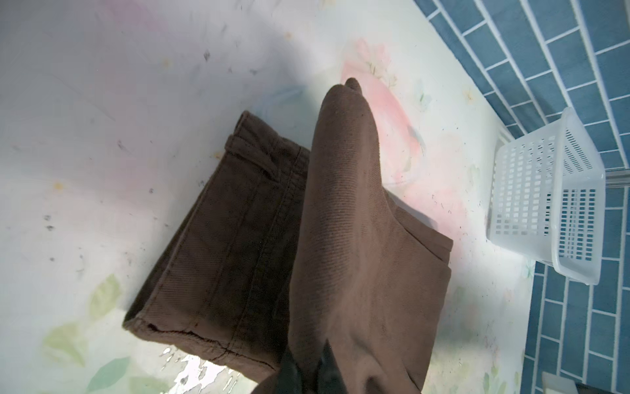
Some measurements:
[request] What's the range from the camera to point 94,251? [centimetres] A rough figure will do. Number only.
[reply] 16
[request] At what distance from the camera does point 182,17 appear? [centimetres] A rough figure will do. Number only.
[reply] 18
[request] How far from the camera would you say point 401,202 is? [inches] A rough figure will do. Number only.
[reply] 13
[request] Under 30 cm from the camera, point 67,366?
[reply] yes
